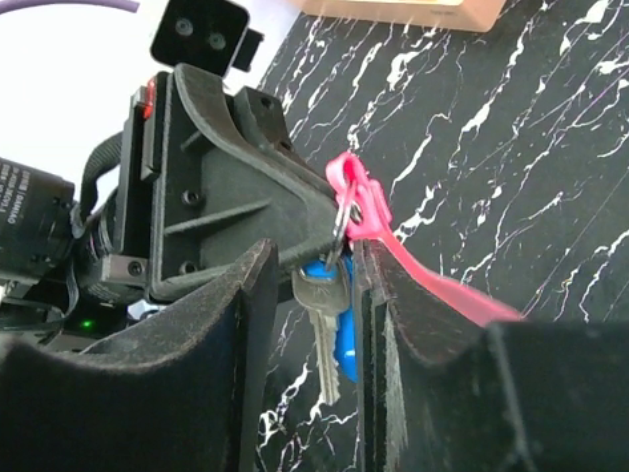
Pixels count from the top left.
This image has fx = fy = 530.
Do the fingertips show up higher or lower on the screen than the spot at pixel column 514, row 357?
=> Higher.
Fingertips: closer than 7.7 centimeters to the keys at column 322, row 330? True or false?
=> True.
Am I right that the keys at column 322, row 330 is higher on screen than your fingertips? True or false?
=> False.
